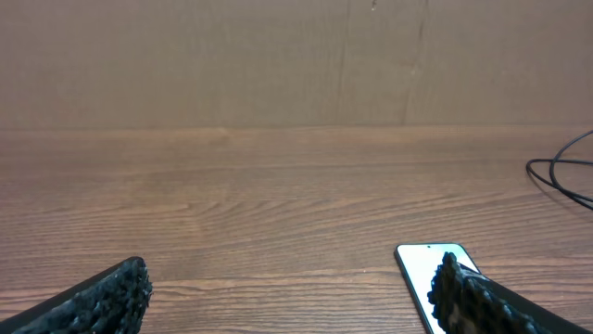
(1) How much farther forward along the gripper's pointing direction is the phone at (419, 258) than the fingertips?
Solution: Roughly 16.9 cm
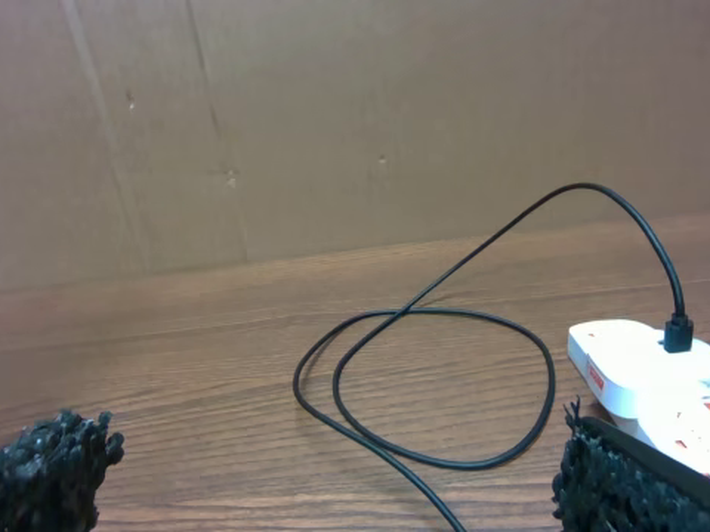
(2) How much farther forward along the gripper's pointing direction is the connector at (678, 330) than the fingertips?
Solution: Roughly 17.1 cm
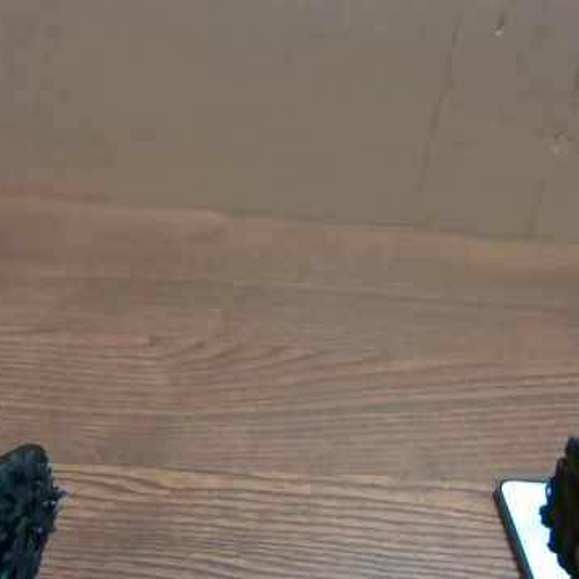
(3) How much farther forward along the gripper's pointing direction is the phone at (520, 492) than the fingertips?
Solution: Roughly 14.7 cm
